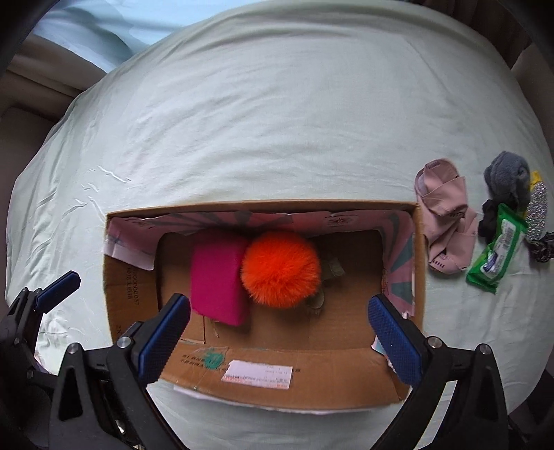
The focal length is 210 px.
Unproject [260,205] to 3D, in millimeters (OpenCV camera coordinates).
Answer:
(-12, -22, 154)

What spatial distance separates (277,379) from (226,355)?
7.1 cm

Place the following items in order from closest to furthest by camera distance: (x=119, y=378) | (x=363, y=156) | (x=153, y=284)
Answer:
(x=119, y=378) → (x=363, y=156) → (x=153, y=284)

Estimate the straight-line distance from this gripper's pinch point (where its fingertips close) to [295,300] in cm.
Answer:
5.3

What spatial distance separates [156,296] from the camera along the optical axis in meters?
0.258

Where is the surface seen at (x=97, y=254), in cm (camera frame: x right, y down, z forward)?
(-35.9, 3.7, 31.3)

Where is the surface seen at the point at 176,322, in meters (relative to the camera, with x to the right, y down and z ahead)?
(-0.049, 0.042, 0.090)

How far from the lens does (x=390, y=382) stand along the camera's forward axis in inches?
5.36

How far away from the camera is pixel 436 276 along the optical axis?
0.197 metres

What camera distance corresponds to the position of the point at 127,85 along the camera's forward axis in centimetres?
35.8

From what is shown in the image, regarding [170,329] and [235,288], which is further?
[235,288]

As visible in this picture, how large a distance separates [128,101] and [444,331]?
741 mm

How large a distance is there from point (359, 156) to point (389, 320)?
0.670ft

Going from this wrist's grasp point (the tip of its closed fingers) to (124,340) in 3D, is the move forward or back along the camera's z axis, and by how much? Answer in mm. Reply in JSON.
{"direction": "back", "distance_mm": 65}

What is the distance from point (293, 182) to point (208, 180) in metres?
0.113

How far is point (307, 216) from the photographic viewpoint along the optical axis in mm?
160

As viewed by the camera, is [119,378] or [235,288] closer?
[119,378]

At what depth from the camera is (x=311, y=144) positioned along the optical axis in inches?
9.59

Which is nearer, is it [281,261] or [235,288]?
[281,261]

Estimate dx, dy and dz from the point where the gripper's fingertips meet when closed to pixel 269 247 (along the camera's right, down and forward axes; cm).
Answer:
(-0.7, -2.7, 5.3)

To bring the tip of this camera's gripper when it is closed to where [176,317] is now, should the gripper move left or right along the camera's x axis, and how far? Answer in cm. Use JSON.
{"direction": "left", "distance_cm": 5.0}

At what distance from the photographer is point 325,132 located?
0.790 ft

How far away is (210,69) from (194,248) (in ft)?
1.099

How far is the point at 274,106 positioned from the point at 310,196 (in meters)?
0.144

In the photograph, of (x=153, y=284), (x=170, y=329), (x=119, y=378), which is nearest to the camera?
(x=119, y=378)

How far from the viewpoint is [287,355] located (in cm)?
20.9

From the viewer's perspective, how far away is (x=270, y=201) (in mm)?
150
